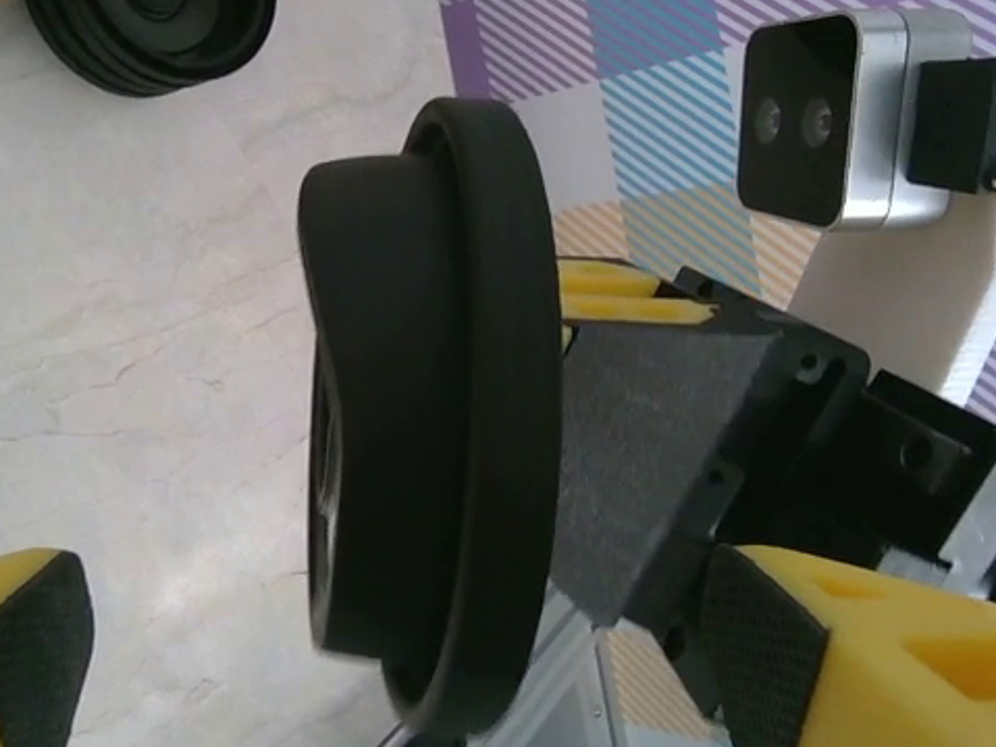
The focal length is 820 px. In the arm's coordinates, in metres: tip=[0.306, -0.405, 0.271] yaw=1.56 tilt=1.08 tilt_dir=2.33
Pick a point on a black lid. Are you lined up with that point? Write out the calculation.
Black lid: at (423, 404)
Spot straight below the gripper: (396, 590)
Gap right in the image ~ -0.002 m
Gap up in the image ~ 0.021 m
Image right, in the arm's axes = (cos(yaw), sin(yaw)) = (cos(1.56), sin(1.56)) = (0.011, 1.000)
Image up, in the arm's axes = (-sin(yaw), cos(yaw)) = (-1.000, 0.011)
Move = gap right * image right + gap up * image up = -0.002 * (0.011, 1.000) + 0.021 * (-1.000, 0.011) = (-0.021, -0.002) m
New position = tip + move = (0.306, -0.405) + (-0.021, -0.002) = (0.285, -0.407) m
Distance to move = sqrt((-0.021)**2 + (-0.002)**2) = 0.021 m
Lined up (within 0.02 m)? 0.021 >= 0.02, so no
